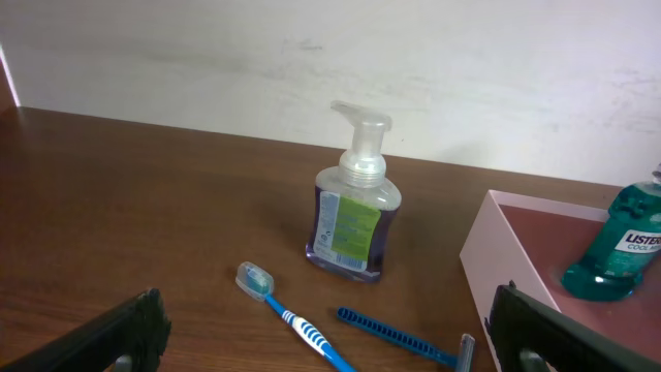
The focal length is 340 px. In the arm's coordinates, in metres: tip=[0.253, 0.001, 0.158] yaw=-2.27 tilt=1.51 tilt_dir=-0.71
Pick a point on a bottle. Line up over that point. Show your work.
Bottle: pixel (358, 197)
Spot straight below the gripper: below the image
Gap right in the image ≈ 0.033 m
Gap up in the image ≈ 0.182 m
Image right, in the arm's axes = (cos(yaw), sin(yaw)) = (cos(-2.27), sin(-2.27)) = (-0.644, -0.765)
Image up, in the arm's axes = (-sin(yaw), cos(yaw)) = (0.765, -0.644)
Move = gap right * image right + gap up * image up = 0.033 * (-0.644, -0.765) + 0.182 * (0.765, -0.644) = (0.118, -0.142) m
Goal = tip + move = (0.253, 0.001) + (0.118, -0.142) = (0.371, -0.141) m
Distance to move = sqrt(0.118^2 + (-0.142)^2) = 0.185 m
Lined up to begin with (within 0.02 m)? 0.185 >= 0.02, so no
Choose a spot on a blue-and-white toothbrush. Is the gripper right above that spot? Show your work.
Blue-and-white toothbrush: pixel (253, 278)
Spot straight below the gripper: below the image
Gap right in the image ≈ -0.050 m
Gap up in the image ≈ 0.155 m
Image right, in the arm's axes = (cos(yaw), sin(yaw)) = (cos(-2.27), sin(-2.27)) = (-0.644, -0.765)
Image up, in the arm's axes = (-sin(yaw), cos(yaw)) = (0.765, -0.644)
Move = gap right * image right + gap up * image up = -0.050 * (-0.644, -0.765) + 0.155 * (0.765, -0.644) = (0.151, -0.062) m
Goal = tip + move = (0.253, 0.001) + (0.151, -0.062) = (0.404, -0.061) m
Distance to move = sqrt(0.151^2 + (-0.062)^2) = 0.163 m
Lined up (within 0.02 m)? 0.163 >= 0.02, so no
